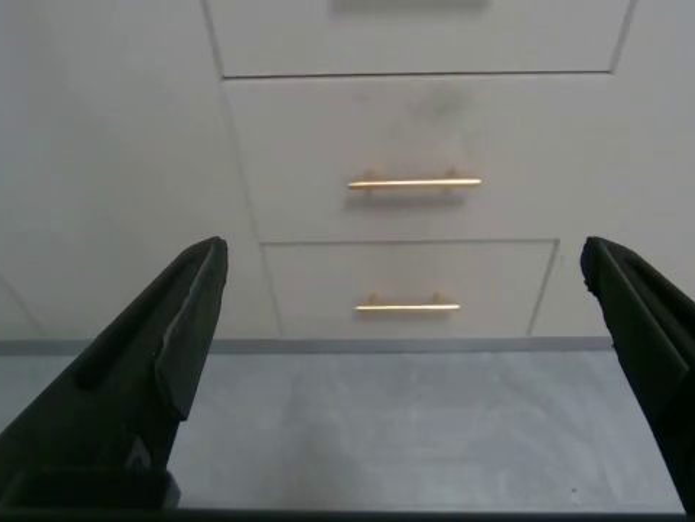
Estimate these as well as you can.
Quick one: depth of point (465, 302)? Along the camera's viewing axis, point (465, 302) is 75.9 cm out.
What depth would a depth sensor at the camera report for point (39, 42)? Point (39, 42) appears at a camera distance of 48.9 cm.
What distance is point (459, 474) from the camera at? Looking through the camera, point (459, 474) is about 67.9 cm away.
Tell me the distance between the camera and point (325, 34). The range from the camera to point (325, 34) is 47.2 cm.
What distance separates point (465, 302) from point (104, 128)? The 3D distance between point (465, 302) and point (104, 128) comes to 55.5 cm.
Compare the depth of point (385, 374) and point (342, 179); which is closer to the camera? From the camera's viewpoint, the closer of point (385, 374) and point (342, 179) is point (342, 179).
